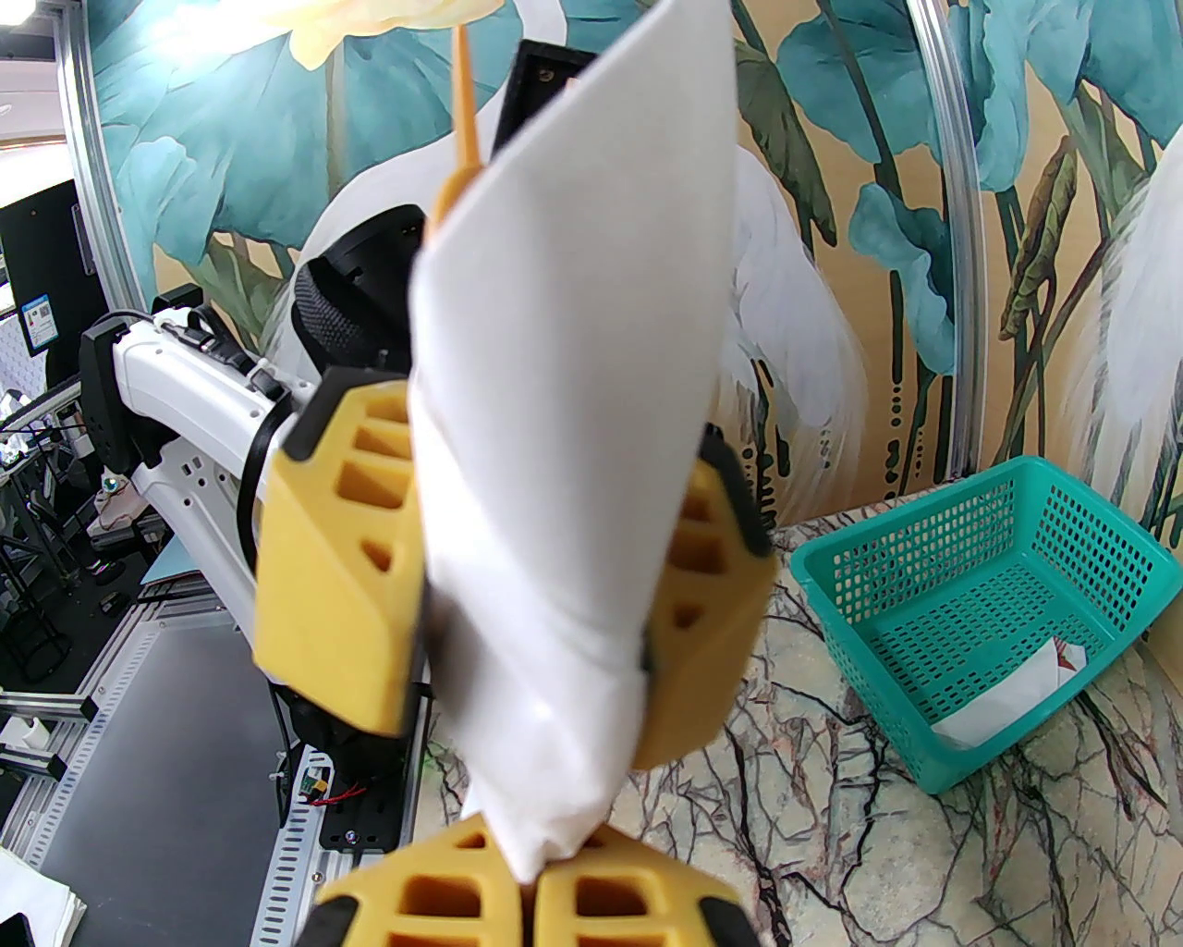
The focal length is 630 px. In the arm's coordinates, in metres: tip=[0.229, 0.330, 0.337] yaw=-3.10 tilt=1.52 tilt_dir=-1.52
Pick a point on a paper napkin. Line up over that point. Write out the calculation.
Paper napkin: pixel (574, 369)
Spot straight below the gripper: (547, 788)
Offset right in the picture ≈ 0.015 m
Offset up in the picture ≈ -0.003 m
Picture right, in the arm's axes = (cos(yaw), sin(yaw)) = (cos(-3.10), sin(-3.10)) = (-0.999, -0.042)
Picture up, in the arm's axes = (-sin(yaw), cos(yaw)) = (0.042, -0.999)
Move = offset right × picture right + offset up × picture up = 0.015 × (-0.999, -0.042) + (-0.003) × (0.042, -0.999) = (-0.015, 0.002) m
Goal = tip + move = (0.229, 0.330) + (-0.015, 0.002) = (0.214, 0.332) m
Length of the move = √((-0.015)² + 0.002²) = 0.015 m
Lined up already (within 0.02 m)? 0.015 < 0.02, so yes
